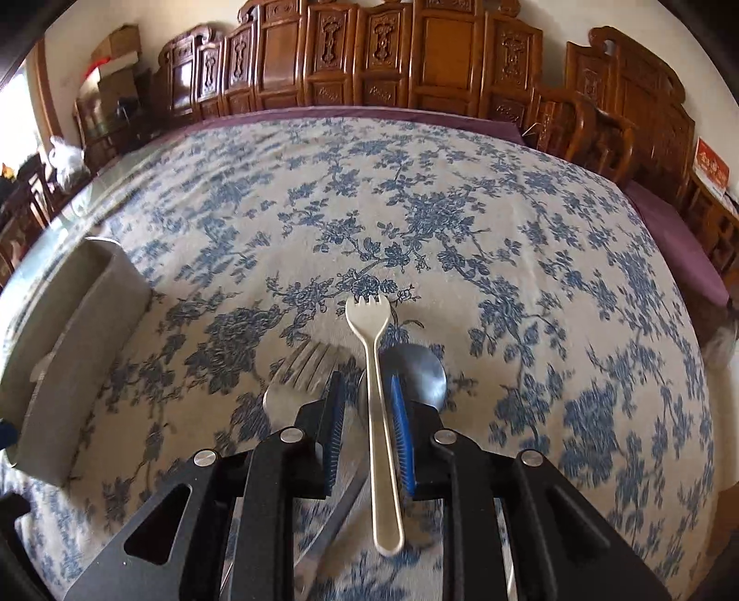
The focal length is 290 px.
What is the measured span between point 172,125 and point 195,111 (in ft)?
0.811

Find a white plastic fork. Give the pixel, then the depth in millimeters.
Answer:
(368, 324), 148 millimeters

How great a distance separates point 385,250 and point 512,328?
0.105 m

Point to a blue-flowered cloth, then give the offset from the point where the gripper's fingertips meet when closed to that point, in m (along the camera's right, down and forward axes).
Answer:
(416, 208), offset (0.043, -0.130, 0.114)

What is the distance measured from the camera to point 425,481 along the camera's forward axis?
0.064m

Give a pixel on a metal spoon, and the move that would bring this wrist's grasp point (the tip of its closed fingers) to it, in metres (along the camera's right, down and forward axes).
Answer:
(423, 375), offset (0.025, -0.007, 0.001)

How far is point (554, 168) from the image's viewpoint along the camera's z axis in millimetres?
330

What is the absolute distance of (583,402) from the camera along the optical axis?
0.132 metres

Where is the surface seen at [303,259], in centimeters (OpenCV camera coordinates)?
(-4.8, -3.9, 20.6)

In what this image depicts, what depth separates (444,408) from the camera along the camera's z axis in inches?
5.45

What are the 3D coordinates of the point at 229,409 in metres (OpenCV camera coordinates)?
(-0.077, 0.054, 0.139)

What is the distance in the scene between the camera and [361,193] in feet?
0.851

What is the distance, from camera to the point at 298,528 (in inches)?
4.04

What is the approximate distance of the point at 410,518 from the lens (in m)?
0.106

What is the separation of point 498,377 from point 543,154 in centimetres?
43.5

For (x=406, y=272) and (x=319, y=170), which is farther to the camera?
(x=319, y=170)

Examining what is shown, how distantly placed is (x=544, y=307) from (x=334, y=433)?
0.169 m

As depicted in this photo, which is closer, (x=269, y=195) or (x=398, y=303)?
(x=398, y=303)

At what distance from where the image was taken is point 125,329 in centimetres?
16.2

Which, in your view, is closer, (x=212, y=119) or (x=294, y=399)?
(x=294, y=399)

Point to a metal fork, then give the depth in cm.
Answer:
(305, 365), 15.5 cm
